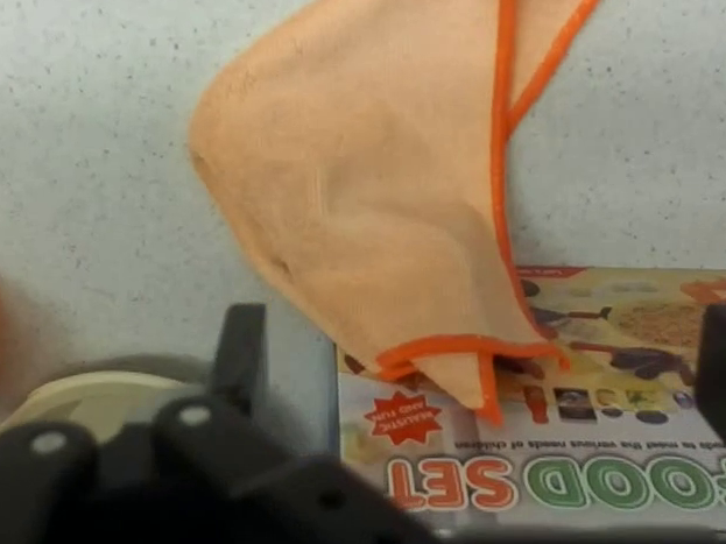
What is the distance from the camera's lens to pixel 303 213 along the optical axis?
0.387 m

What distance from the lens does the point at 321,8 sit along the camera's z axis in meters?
0.342

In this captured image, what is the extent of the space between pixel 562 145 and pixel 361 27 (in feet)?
0.342

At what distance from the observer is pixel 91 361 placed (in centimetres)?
43.6

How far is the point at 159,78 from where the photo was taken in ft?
1.167

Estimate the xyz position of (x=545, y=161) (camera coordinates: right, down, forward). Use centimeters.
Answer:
(8.1, -5.0, 38.5)

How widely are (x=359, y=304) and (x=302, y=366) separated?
0.320ft

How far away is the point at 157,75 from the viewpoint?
1.163ft

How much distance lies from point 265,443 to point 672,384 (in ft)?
0.842

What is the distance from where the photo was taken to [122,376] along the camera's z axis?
39.5 cm

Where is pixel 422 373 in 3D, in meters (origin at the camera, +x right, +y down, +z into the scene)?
(0.022, 0.038, 0.326)

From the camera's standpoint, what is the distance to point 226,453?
109 millimetres

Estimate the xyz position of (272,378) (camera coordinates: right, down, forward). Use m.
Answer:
(-0.048, 0.055, 0.444)

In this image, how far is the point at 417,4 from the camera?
34.3 centimetres

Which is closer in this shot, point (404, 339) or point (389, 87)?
point (404, 339)

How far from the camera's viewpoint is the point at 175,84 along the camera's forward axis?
14.07 inches

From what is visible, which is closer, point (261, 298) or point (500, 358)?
point (500, 358)

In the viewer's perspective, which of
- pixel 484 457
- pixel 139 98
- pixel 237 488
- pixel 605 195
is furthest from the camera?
pixel 605 195

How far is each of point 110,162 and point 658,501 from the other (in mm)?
258

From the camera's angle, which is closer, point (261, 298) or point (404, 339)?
point (404, 339)

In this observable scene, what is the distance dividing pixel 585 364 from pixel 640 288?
0.242 ft

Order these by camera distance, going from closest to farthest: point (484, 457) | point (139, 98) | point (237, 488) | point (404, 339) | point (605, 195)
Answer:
1. point (237, 488)
2. point (484, 457)
3. point (404, 339)
4. point (139, 98)
5. point (605, 195)

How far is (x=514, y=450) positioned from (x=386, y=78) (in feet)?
0.525
